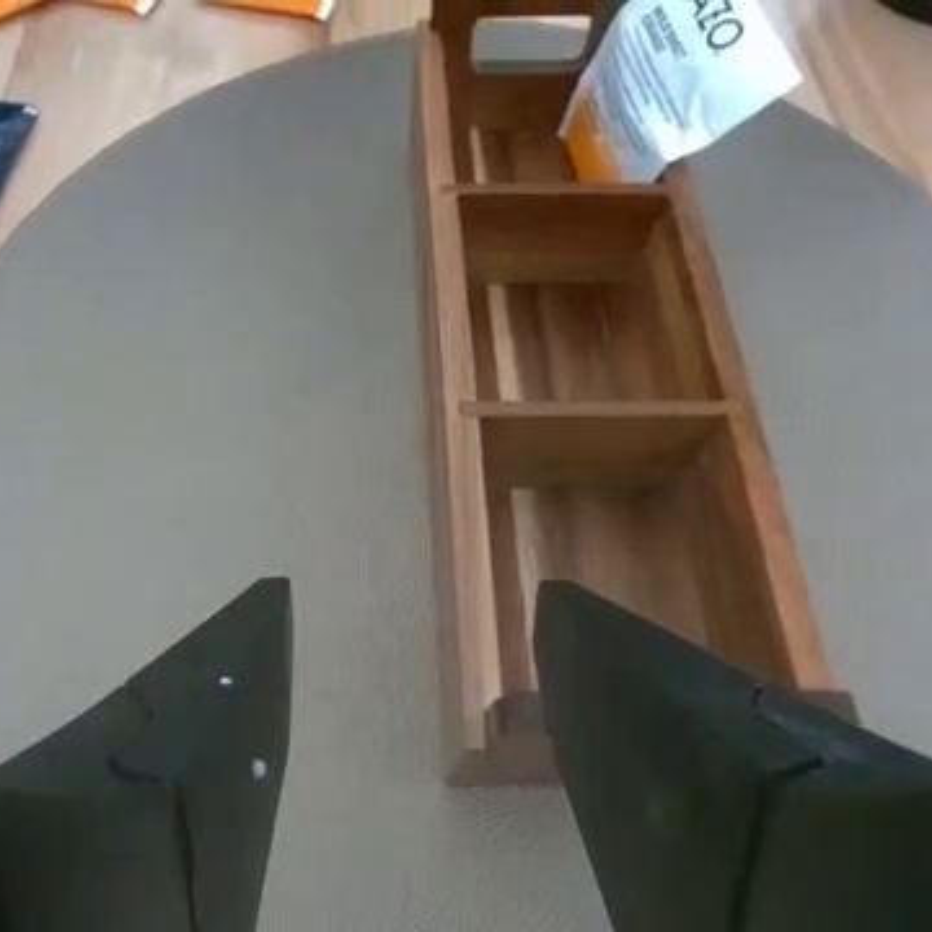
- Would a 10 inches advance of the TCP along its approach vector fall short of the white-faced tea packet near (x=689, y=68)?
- No
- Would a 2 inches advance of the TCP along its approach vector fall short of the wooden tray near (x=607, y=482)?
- Yes
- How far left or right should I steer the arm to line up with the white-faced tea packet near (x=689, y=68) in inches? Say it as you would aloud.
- Right by four inches
